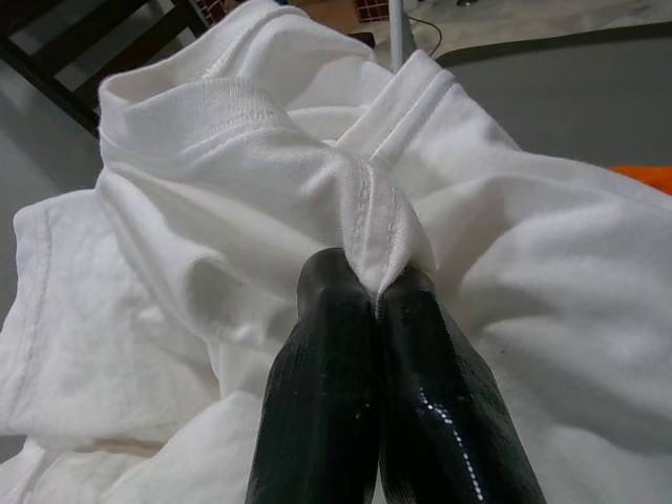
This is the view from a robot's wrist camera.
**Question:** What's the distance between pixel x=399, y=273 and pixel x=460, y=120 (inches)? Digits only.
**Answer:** 2.8

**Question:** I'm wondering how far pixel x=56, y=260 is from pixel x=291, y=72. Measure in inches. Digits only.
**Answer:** 4.5

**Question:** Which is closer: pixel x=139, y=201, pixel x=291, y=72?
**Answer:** pixel x=139, y=201

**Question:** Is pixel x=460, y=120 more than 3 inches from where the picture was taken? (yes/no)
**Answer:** yes

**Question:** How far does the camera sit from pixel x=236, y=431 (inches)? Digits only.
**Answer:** 4.2

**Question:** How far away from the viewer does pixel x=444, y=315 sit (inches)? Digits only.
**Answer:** 2.8

